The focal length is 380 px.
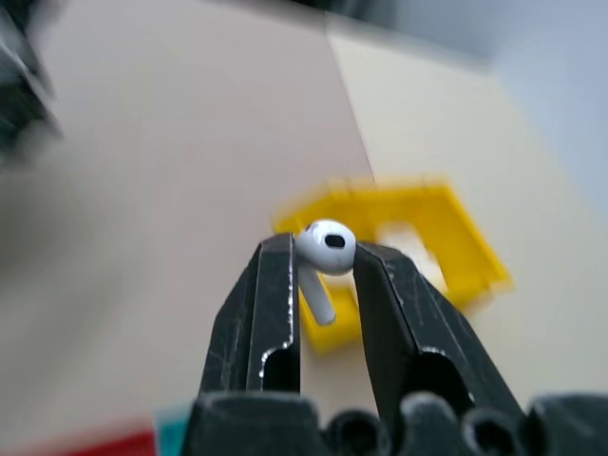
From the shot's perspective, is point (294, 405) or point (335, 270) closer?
point (294, 405)

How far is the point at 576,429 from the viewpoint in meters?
0.046

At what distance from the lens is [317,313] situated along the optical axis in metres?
0.108

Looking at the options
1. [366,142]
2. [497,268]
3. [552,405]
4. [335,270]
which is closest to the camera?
[552,405]

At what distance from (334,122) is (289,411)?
435 millimetres

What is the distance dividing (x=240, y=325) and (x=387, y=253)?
3.7 centimetres

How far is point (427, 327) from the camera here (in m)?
0.062

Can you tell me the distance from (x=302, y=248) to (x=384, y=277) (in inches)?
1.24

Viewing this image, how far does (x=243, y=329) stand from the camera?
6.1cm

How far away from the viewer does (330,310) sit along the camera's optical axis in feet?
0.357

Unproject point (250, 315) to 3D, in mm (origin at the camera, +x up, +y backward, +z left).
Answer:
(-15, -63, 8)

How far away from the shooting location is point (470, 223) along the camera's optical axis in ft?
1.077

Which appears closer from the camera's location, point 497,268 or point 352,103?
point 497,268

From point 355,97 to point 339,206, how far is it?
239mm

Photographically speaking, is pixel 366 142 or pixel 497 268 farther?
pixel 366 142

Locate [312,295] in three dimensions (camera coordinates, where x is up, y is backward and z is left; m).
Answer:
(-0.019, -0.107, -0.004)

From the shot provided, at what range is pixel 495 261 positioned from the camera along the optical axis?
0.313m

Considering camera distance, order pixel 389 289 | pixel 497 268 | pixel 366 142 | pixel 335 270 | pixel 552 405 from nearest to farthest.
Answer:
pixel 552 405, pixel 389 289, pixel 335 270, pixel 497 268, pixel 366 142

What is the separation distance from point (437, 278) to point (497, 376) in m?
0.282

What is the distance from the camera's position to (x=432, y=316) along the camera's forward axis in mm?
63

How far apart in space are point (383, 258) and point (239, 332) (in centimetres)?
3.3

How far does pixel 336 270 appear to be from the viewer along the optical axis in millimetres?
97

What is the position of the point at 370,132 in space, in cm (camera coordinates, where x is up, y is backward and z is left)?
(11.8, -46.7, -8.9)
